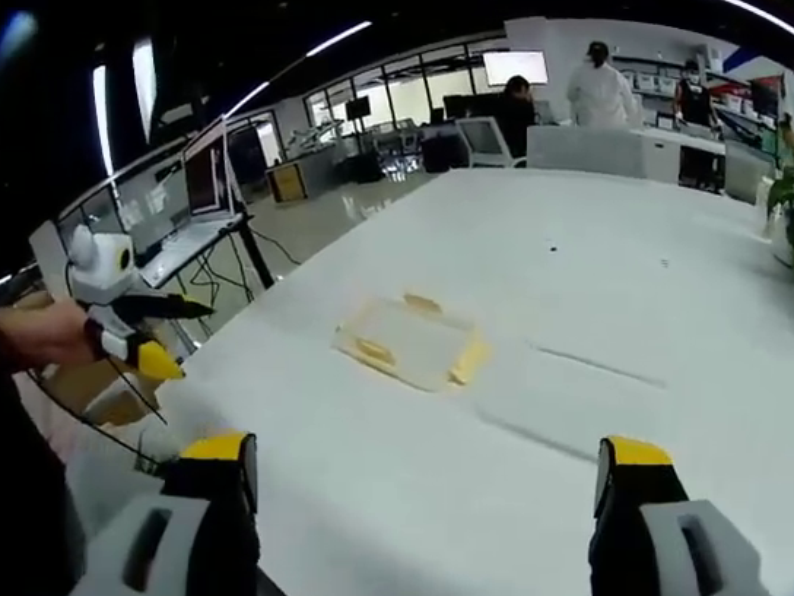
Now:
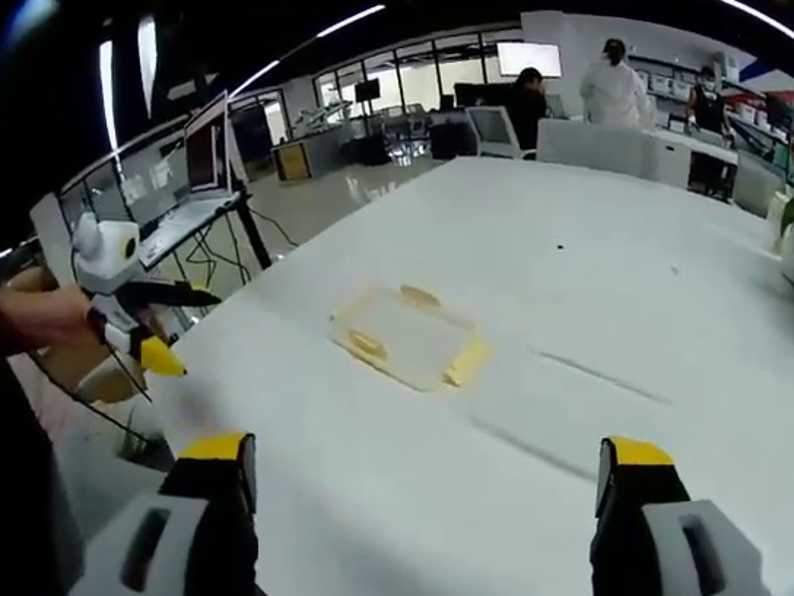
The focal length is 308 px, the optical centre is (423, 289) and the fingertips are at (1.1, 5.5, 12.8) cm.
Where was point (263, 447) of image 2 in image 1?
[268, 456]
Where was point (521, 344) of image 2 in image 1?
[521, 340]
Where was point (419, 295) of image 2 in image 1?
[421, 302]
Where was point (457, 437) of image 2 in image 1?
[464, 432]
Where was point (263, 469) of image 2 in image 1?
[265, 472]
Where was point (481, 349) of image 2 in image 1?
[479, 348]
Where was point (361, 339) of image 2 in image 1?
[368, 346]
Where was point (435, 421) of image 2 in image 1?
[443, 418]
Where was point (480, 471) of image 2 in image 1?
[489, 462]
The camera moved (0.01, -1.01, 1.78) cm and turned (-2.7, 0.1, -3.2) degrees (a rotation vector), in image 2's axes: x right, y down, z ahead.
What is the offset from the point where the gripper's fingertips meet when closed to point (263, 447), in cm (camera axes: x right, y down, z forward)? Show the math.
Same point in image 1: (268, 456)
Lens distortion: too large to triangulate
Estimated depth ≈ 25.5 cm
Right of the camera ≈ -16.4 cm
Down from the camera ≈ 16.2 cm
From the fingertips = (right, down, depth) - fingertips = (-16.4, 16.2, 25.5) - (1.1, 5.5, 12.8) = (-17.5, 10.7, 12.7) cm
Would the fingertips close on that exact spot? no
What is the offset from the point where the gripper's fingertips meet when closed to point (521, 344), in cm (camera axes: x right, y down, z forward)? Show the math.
Same point in image 1: (521, 340)
Lens distortion: too large to triangulate
Estimated depth ≈ 32.8 cm
Right of the camera ≈ 11.0 cm
Down from the camera ≈ 6.1 cm
From the fingertips = (right, down, depth) - fingertips = (11.0, 6.1, 32.8) - (1.1, 5.5, 12.8) = (9.9, 0.6, 20.0) cm
Would the fingertips close on that exact spot? no
